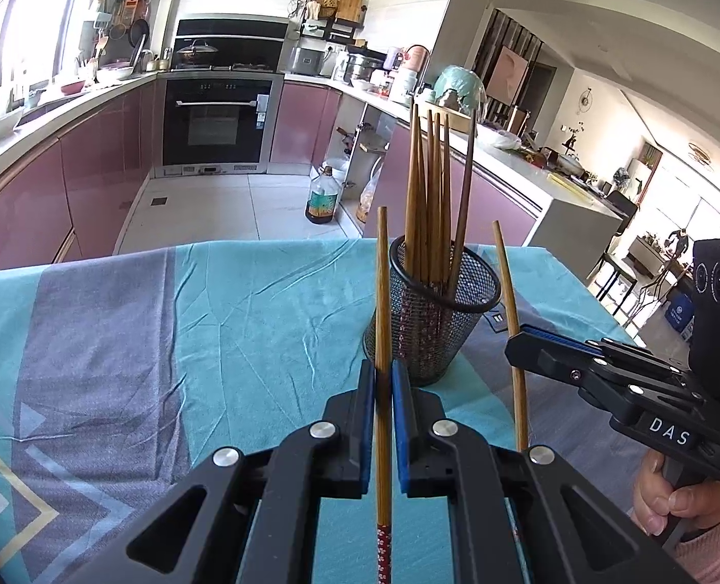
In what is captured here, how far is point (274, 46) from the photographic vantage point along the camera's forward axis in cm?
177.6

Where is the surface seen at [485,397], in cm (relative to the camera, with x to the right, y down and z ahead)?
(10.8, 9.3, 24.7)

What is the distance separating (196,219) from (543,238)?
1649mm

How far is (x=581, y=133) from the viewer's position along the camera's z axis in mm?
3427

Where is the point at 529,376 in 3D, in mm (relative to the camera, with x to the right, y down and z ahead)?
(170, 87, 276)

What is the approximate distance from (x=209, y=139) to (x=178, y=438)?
221.4cm

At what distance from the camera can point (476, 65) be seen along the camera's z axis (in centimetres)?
254.3

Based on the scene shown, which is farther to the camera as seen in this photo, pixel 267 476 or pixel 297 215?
pixel 297 215

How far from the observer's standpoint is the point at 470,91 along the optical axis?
1.30 m

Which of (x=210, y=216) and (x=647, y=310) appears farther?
(x=647, y=310)

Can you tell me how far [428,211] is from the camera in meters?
0.23

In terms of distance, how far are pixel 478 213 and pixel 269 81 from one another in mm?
1724

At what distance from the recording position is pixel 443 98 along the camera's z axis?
1.15 metres

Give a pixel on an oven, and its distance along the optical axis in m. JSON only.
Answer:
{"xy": [220, 123], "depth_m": 1.759}

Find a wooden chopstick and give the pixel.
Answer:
[383, 291]

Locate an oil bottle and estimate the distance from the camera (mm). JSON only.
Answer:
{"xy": [322, 199], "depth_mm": 1715}

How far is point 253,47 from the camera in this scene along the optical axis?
1707mm

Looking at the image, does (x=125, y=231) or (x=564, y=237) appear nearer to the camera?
(x=564, y=237)

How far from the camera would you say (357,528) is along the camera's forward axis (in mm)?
149

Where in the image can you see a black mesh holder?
[431, 316]

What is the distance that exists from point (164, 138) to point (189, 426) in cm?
222.9
